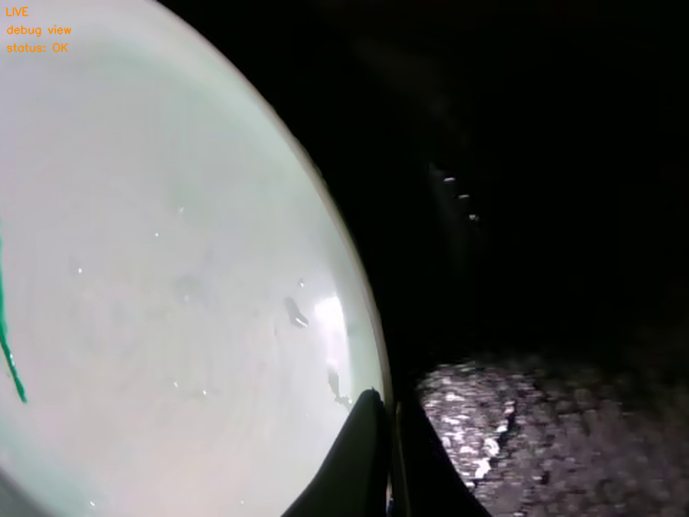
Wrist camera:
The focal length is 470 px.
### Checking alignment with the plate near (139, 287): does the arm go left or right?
Left

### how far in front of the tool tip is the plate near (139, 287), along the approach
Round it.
4 cm

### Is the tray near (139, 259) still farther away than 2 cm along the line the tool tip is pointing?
Yes

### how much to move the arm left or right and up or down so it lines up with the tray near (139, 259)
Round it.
Left 6 cm / up 2 cm

